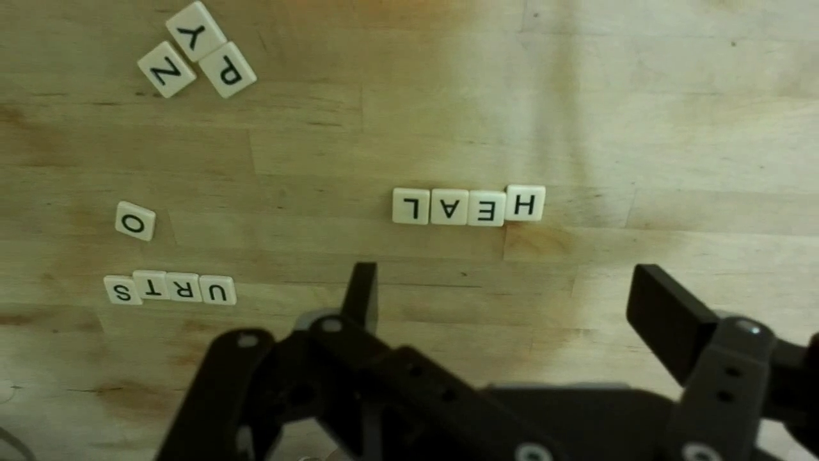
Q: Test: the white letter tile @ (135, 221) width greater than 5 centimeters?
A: No.
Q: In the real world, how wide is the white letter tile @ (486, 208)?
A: 1.8 centimeters
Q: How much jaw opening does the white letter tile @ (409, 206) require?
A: Somewhere near 1.9 centimeters.
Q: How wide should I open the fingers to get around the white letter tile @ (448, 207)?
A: Around 1.9 centimeters, I'd say.
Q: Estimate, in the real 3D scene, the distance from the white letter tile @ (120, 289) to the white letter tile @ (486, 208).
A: The distance is about 21.8 centimeters.
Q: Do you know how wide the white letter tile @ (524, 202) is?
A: roughly 1.9 centimeters
